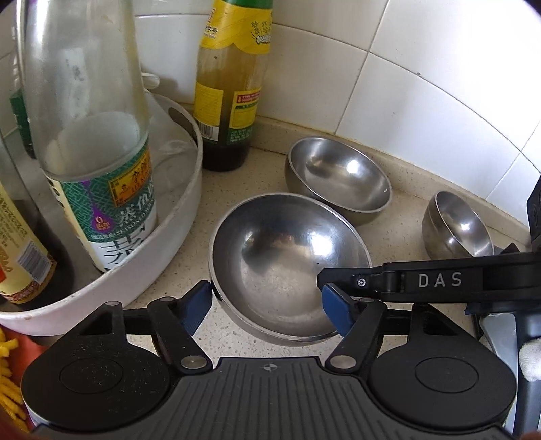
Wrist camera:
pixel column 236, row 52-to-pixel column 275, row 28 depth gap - 4.0 cm
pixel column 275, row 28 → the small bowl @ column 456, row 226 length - 33.4 cm
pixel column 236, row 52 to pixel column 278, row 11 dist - 9.7 cm
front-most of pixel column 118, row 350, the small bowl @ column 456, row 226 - Pixel column 118, row 350
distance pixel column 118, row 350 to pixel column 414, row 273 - 12.4 cm
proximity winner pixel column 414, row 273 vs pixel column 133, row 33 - Pixel column 133, row 33
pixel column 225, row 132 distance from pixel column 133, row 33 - 17.4 cm
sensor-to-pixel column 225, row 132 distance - 23.8 cm
